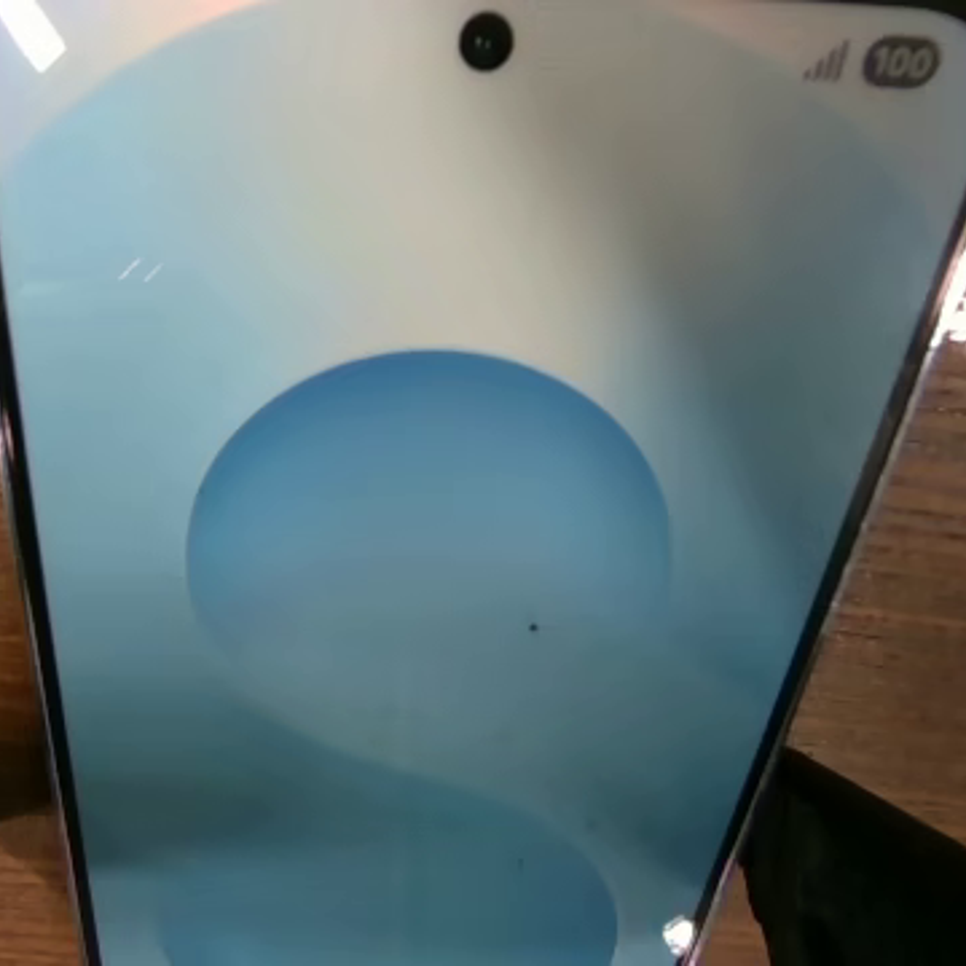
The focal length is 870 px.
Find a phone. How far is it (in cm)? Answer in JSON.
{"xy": [460, 277], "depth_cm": 6.4}
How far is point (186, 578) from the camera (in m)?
0.075
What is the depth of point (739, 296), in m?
0.065
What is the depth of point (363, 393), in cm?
6.8
